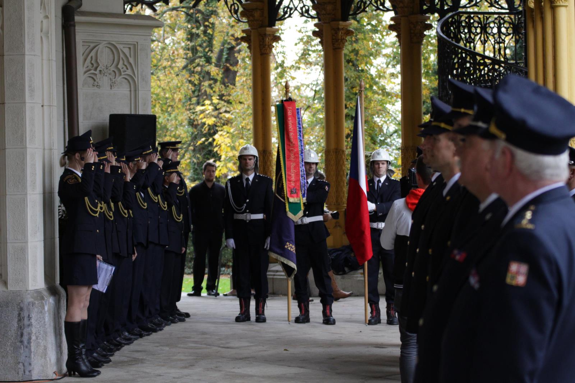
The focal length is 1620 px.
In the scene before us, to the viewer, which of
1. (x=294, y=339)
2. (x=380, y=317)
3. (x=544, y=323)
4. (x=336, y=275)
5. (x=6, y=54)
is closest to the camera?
(x=544, y=323)

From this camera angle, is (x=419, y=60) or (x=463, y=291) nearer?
(x=463, y=291)

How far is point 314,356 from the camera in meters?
14.1

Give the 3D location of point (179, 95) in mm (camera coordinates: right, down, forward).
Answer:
(-3109, -2757, 46625)

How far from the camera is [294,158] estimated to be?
18.2 m

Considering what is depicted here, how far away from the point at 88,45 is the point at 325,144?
320 inches

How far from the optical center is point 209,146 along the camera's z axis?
4675 cm

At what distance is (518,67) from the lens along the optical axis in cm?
1892

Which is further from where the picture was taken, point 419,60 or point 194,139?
point 194,139

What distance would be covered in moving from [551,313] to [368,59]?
3541 centimetres

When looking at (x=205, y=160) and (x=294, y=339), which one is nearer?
(x=294, y=339)

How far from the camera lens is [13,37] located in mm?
12352

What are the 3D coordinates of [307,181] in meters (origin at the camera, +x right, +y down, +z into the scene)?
(0.23, -0.12, 18.89)

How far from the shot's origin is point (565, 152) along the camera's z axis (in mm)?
4176

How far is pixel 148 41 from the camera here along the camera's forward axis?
18734 mm

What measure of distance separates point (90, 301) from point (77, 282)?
99 cm

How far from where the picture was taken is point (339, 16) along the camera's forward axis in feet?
86.3

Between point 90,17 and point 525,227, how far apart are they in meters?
14.3

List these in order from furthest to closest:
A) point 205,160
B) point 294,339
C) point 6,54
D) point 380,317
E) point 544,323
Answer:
point 205,160
point 380,317
point 294,339
point 6,54
point 544,323

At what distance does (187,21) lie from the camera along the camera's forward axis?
46.8 meters

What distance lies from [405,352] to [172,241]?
8479 mm

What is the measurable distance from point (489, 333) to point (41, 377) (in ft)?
27.9

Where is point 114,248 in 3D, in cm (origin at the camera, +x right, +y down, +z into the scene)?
(-151, 50, 1414)
